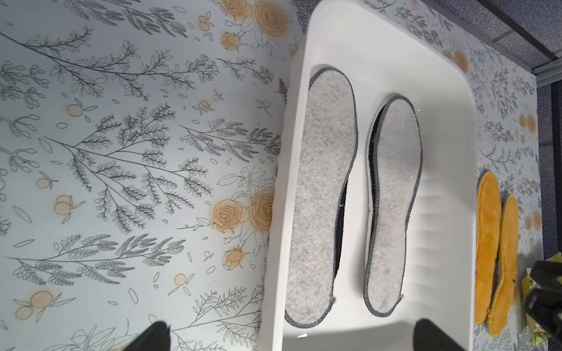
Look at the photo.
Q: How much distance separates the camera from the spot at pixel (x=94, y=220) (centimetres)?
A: 19.5 centimeters.
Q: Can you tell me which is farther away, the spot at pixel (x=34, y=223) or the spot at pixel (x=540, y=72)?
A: That's the spot at pixel (x=540, y=72).
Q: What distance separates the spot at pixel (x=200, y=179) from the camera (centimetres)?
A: 23.2 centimeters, roughly.
